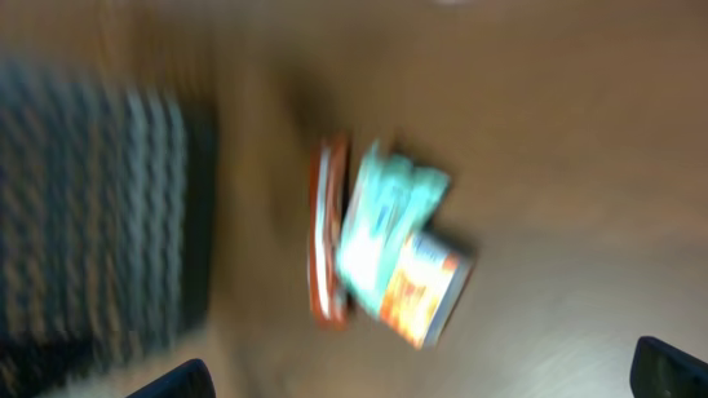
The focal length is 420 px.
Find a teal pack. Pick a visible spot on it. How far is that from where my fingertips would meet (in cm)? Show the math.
Where the fingertips would meet: pixel (408, 384), depth ≈ 9.5 cm
Teal pack: pixel (401, 189), depth ≈ 32.8 cm
Forward = object depth − fingertip depth = 32.8 − 9.5 = 23.3 cm
Right of the fingertips ≈ -0.6 cm
Down from the fingertips ≈ -6.7 cm
Total distance = √(forward² + right² + down²) = √(23.3² + (-0.6)² + (-6.7)²) = 24.3 cm
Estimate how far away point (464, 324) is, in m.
0.340
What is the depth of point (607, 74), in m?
0.267
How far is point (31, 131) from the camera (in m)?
0.389
